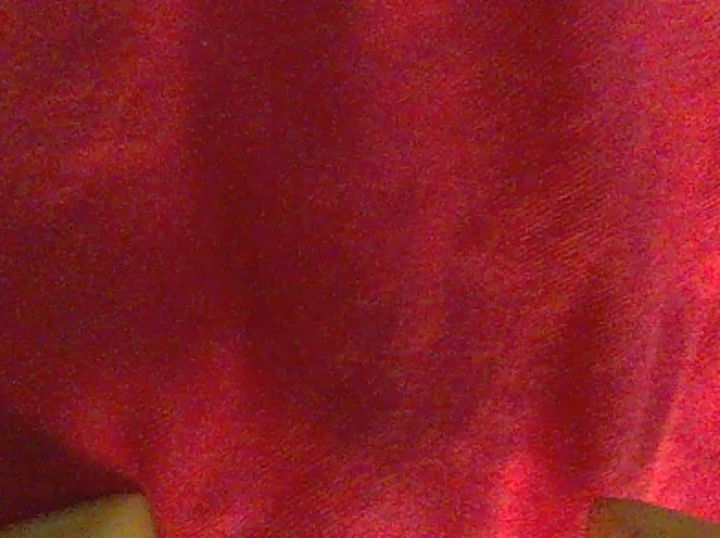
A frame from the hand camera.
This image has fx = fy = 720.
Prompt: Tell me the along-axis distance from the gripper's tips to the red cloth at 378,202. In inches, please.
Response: 0.8 in

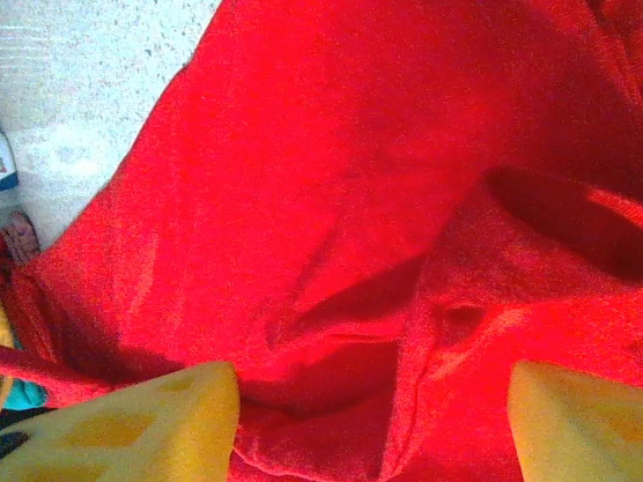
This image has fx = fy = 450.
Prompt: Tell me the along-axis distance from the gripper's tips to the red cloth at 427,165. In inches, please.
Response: 2.4 in

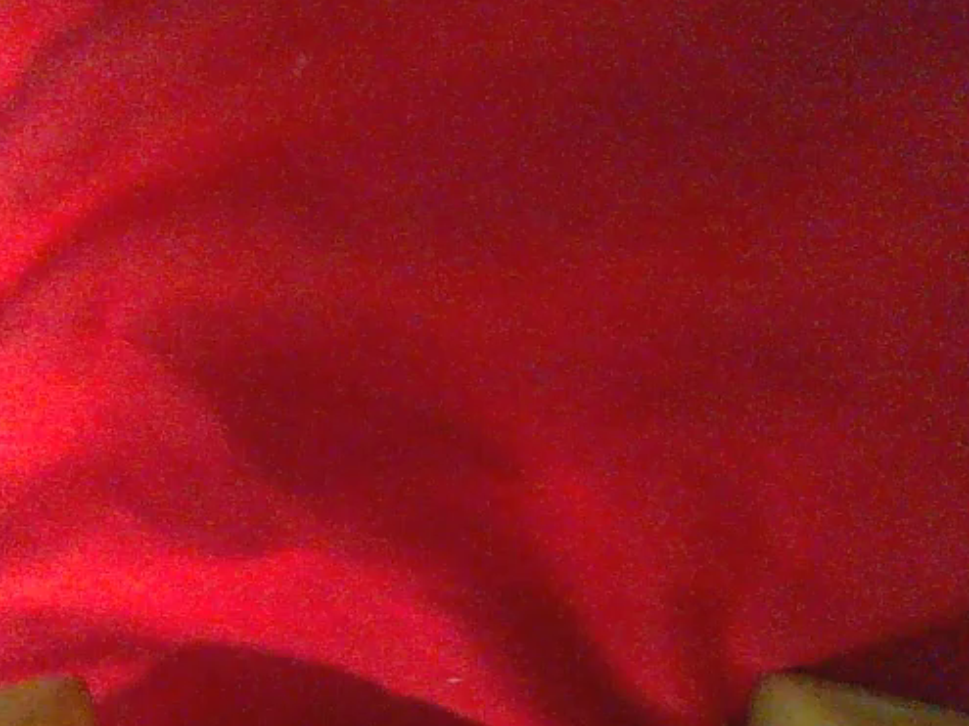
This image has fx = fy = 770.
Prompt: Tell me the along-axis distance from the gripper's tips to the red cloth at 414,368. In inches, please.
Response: 0.9 in

